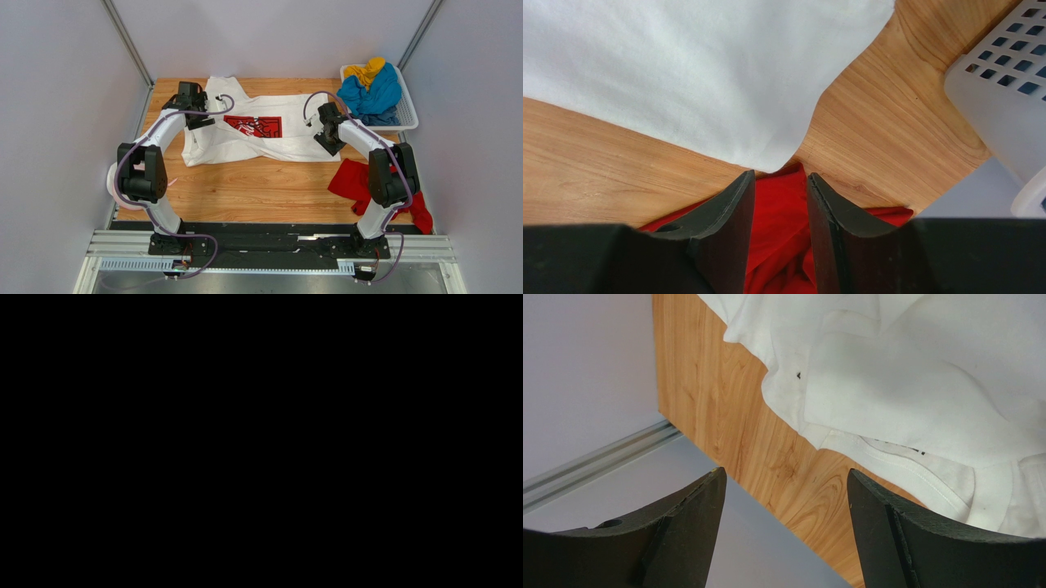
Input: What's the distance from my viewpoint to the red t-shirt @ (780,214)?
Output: 0.239 m.
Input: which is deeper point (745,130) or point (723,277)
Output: Point (745,130).
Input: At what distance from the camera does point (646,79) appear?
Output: 0.129 m.
